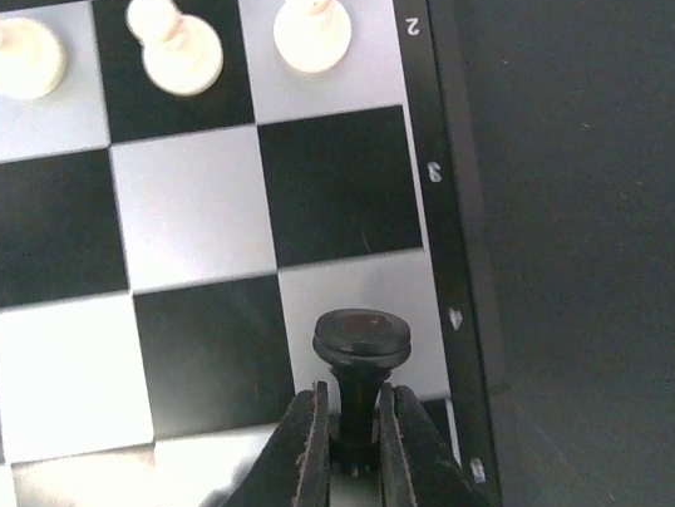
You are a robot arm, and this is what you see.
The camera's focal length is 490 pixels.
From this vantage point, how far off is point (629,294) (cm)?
roughly 12.1 centimeters

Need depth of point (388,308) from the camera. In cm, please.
roughly 10.5 centimeters

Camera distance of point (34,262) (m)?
roughly 0.104 meters

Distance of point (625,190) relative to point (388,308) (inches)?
roughly 2.7 inches

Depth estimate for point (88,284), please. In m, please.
roughly 0.104 meters

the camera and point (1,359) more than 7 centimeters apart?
yes

